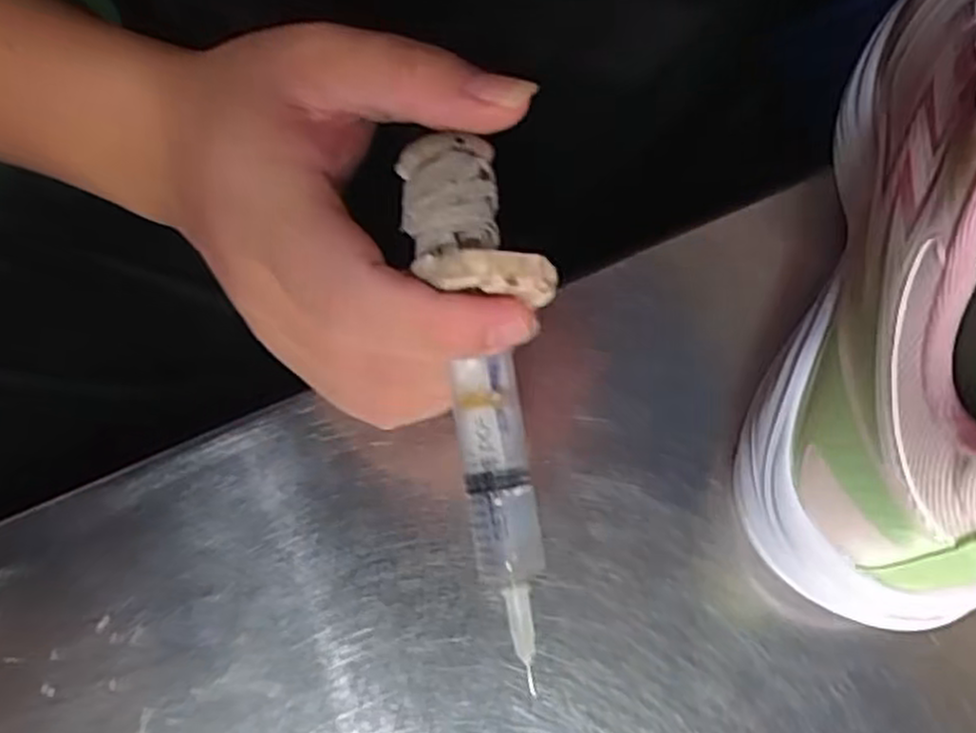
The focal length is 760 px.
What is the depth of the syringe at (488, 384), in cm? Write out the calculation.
Endpoints: (408, 143), (530, 683)
Real size: about 13.3 cm
Apparent size = sqrt((530 - 408)^2 + (683 - 143)^2) = 554 px
Depth = focal length * real size / apparent size = 760 * 13.3 / 554 = 18.2 cm
